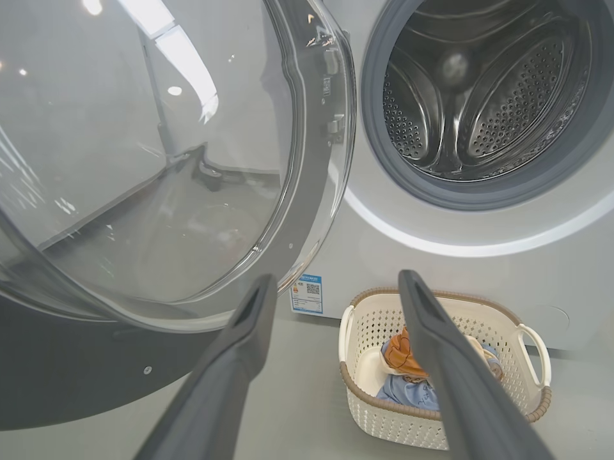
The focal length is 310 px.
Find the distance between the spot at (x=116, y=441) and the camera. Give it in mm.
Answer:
490mm
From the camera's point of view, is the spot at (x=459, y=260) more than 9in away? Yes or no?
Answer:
yes
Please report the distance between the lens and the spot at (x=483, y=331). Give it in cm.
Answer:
52.8cm
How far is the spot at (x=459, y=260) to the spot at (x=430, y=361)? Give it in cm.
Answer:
48.1cm
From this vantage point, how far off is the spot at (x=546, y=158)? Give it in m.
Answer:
0.424m
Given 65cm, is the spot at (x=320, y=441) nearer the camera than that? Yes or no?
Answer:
yes
